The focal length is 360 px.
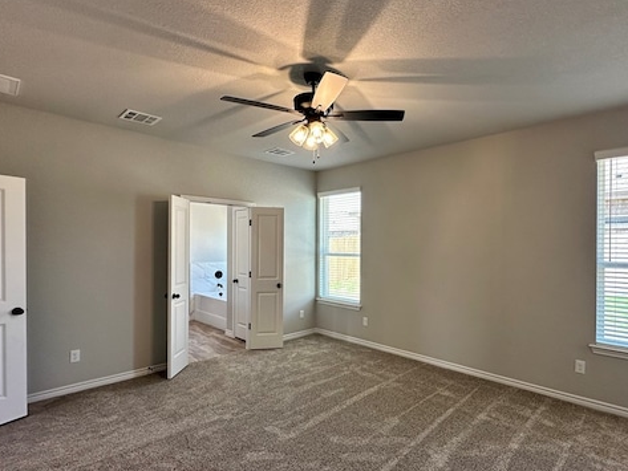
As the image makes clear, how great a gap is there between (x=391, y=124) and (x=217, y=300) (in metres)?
4.44

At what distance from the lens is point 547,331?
3.38 m

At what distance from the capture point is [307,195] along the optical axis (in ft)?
19.4

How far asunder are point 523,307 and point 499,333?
1.34 ft

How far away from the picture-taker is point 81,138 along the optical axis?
3.86 m

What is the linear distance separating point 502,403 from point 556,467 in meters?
0.98

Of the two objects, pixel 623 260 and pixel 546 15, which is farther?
pixel 623 260

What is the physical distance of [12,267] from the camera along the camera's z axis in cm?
319

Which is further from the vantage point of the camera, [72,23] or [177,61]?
[177,61]

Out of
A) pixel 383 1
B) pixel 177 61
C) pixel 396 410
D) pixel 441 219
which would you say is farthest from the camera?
pixel 441 219

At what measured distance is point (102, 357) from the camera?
3.93m

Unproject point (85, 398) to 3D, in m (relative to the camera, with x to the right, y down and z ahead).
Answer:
(-2.17, 1.58, 3.55)

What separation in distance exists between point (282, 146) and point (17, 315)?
3.08m

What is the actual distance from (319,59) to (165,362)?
3788mm

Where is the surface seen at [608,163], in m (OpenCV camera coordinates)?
(2.70, -0.65, 3.05)

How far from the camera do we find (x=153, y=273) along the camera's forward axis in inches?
170

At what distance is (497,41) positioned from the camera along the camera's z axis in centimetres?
210

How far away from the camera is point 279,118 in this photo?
11.8 ft

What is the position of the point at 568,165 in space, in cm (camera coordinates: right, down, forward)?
(249, -68, 328)

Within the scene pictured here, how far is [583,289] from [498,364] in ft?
3.92

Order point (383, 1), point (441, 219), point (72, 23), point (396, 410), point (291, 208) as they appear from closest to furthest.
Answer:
point (383, 1) → point (72, 23) → point (396, 410) → point (441, 219) → point (291, 208)

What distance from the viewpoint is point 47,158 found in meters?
3.67

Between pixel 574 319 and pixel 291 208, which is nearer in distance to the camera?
pixel 574 319
